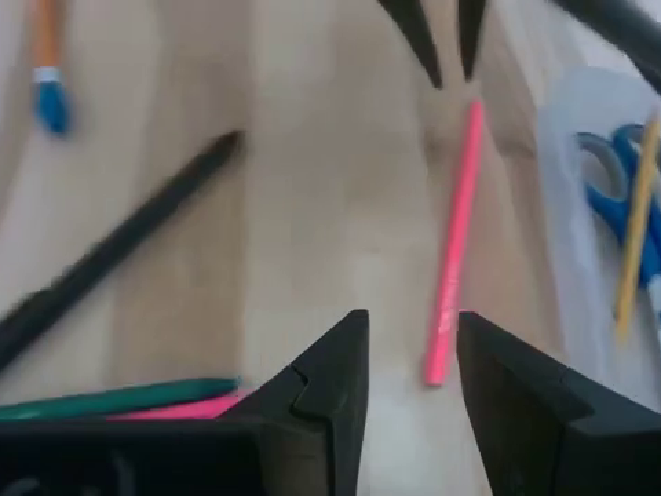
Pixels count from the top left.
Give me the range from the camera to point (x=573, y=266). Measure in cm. 17.9
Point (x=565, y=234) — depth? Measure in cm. 18.9
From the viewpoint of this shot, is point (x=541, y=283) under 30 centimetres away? yep
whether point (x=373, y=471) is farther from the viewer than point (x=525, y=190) nope
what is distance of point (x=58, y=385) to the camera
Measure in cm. 15.9
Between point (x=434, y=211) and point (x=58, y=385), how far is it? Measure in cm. 16.5
